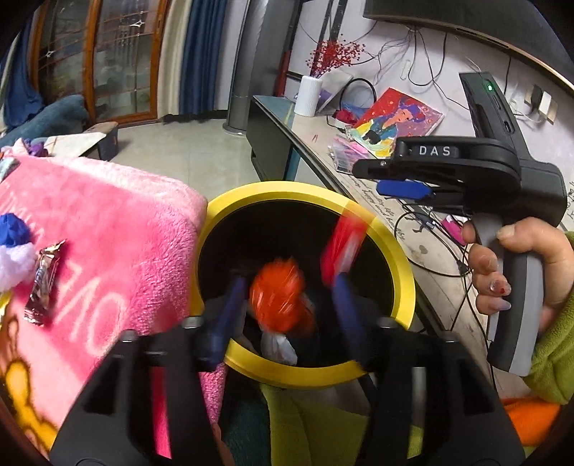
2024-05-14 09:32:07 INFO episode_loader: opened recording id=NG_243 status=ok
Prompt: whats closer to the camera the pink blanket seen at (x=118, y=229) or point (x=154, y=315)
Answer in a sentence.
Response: Point (x=154, y=315) is the nearer one.

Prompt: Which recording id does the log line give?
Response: NG_243

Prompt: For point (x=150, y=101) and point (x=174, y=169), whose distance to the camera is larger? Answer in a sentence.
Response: The farther one is point (x=150, y=101).

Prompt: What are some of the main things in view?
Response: Round bin, pink blanket, hand-held gripper, colourful picture, curtains

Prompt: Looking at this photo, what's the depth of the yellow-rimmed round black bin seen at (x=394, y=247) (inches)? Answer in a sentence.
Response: The depth is 10.8 in.

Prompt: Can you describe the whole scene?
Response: A hand holds a black gripper device over a round black container with a yellow rim in an indoor room. A bright pink blanket with small items on it lies to the left, and a counter with a colourful picture and loose cables runs along the right. Curtains and a wood-framed glass door or window are at the back.

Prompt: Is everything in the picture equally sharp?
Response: No, the gripper jaws in the foreground and the things by the bin's opening are blurry, while much of the room is clearer.

